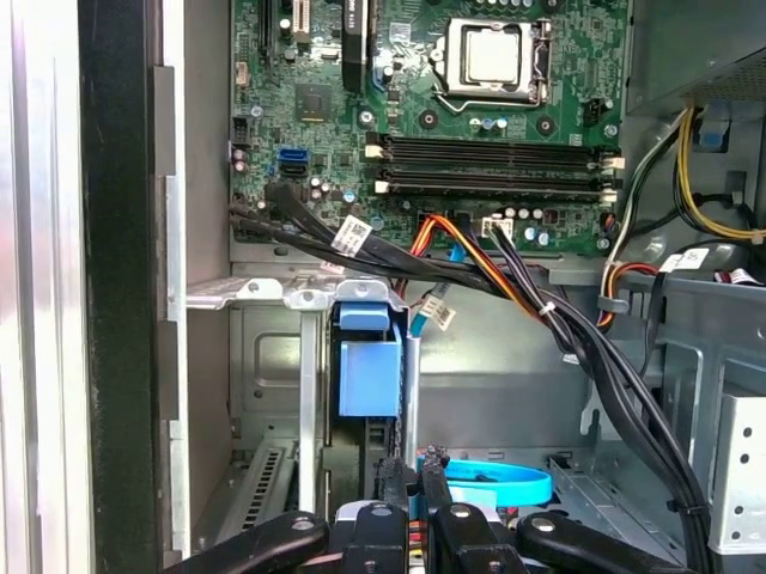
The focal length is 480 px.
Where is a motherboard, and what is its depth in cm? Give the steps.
Position in the image: (400, 110)
Opposite edges: (231, 123), (619, 128)
Apparent span = sqrt((619 - 231)^2 + (128 - 123)^2) = 388 px
Physical span ≈ 24.2 cm
Distance from the camera = focal length * physical span / apparent span = 480 * 24.2 / 388 = 29.9 cm
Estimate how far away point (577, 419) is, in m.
0.340
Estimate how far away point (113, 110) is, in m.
0.133
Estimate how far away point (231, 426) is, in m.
0.310
